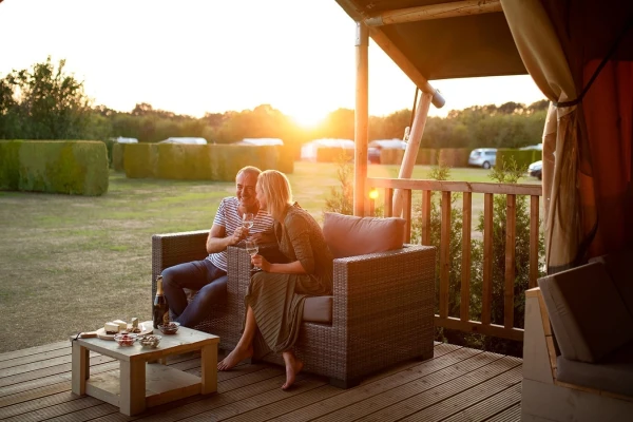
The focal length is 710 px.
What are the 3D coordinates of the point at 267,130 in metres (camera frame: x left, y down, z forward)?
(1.19, -1.96, 17.31)

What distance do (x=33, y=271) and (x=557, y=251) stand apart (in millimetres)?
6110

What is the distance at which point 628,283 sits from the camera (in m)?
3.39

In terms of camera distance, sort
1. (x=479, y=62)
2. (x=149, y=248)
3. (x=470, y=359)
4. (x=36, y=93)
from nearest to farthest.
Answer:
(x=470, y=359) → (x=479, y=62) → (x=149, y=248) → (x=36, y=93)

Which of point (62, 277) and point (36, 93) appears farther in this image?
point (36, 93)

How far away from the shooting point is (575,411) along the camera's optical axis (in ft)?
9.95

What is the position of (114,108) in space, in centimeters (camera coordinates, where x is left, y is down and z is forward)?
(544, -277, 1922)

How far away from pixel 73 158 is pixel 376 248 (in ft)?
44.1

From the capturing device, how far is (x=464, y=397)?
145 inches

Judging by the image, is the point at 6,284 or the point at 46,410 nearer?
the point at 46,410

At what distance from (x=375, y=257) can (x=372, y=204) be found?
1.50 meters

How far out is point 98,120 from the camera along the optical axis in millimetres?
19234

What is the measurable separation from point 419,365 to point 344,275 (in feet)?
2.90

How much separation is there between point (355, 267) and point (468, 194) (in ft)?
4.31

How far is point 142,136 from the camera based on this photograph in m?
19.7

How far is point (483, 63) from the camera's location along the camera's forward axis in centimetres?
556

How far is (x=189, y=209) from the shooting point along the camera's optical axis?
1391 centimetres

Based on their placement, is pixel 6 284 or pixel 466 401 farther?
pixel 6 284

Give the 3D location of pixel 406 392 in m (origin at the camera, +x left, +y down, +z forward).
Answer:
(-0.47, 0.95, 3.72)

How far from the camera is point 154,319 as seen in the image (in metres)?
3.87

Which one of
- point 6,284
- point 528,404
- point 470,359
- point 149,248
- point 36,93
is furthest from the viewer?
point 36,93

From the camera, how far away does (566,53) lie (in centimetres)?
334

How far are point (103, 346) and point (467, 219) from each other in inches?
98.8
